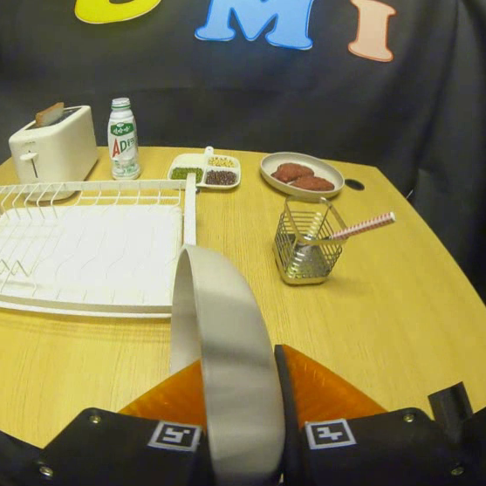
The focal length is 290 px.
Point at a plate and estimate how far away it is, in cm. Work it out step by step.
Position in the image: (281, 158)
Endpoints: (260, 167), (343, 183)
Size in the image = sqrt((343 - 260)**2 + (183 - 167)**2) = 85 px
Real size ~ 19.1 cm
Depth = focal length * real size / size in the image = 290 * 19.1 / 85 = 65.2 cm
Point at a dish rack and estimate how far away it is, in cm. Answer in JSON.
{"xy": [52, 251], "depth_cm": 33.9}
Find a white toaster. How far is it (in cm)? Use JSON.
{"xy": [52, 147], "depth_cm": 36.6}
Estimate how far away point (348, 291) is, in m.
0.360
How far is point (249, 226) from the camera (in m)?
0.453
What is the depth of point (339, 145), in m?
0.900
